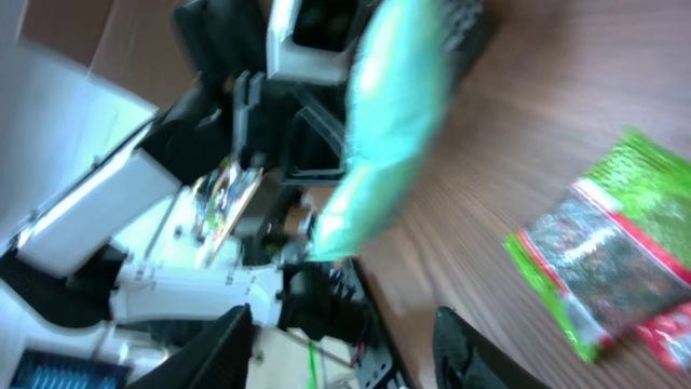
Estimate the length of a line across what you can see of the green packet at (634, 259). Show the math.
True size ~ 13.0 cm
Edges: (578, 180), (668, 307)
Size in the image = sqrt((668 - 578)**2 + (307 - 180)**2) = 156 px
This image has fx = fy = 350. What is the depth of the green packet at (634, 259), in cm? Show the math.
Depth = focal length * true size / size in the image = 350 * 13.0 / 156 = 29.2 cm
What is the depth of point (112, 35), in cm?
73.8
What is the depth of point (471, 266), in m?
0.436
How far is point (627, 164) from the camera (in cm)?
31.6
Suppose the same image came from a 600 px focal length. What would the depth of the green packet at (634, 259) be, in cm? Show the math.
Depth = focal length * true size / size in the image = 600 * 13.0 / 156 = 50.0 cm
